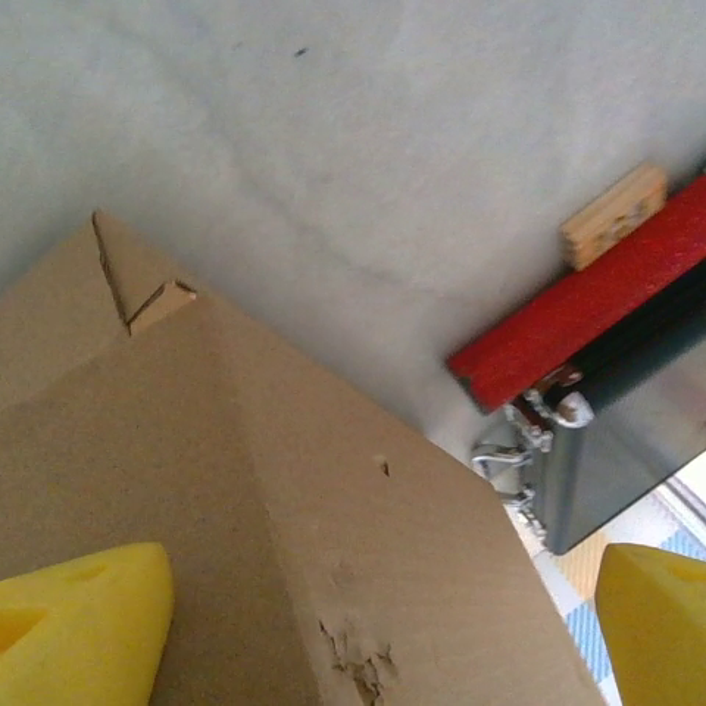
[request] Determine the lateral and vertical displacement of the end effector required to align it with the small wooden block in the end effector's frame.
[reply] 12.3 cm right and 0.5 cm up in the gripper's own frame.
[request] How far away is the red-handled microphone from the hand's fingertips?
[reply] The gap is 26.9 cm.
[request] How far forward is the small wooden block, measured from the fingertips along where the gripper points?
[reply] Approximately 23.6 cm.
